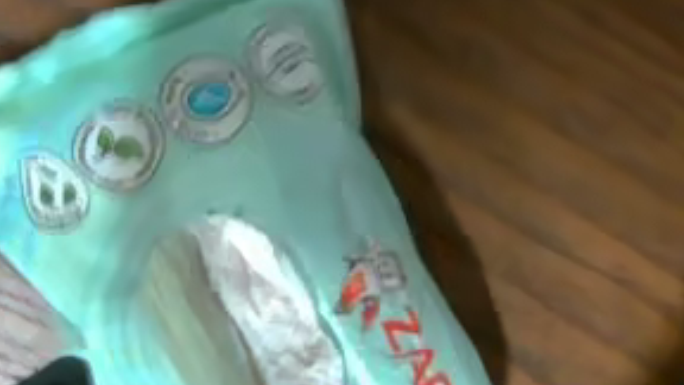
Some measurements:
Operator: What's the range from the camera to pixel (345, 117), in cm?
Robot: 13.4 cm
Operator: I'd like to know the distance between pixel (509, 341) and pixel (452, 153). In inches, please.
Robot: 1.7 in
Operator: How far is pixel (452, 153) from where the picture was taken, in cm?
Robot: 16.0 cm
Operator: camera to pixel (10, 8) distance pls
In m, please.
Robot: 0.148 m
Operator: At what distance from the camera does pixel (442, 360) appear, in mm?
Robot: 138 mm
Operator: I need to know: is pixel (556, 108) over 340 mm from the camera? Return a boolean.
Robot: false
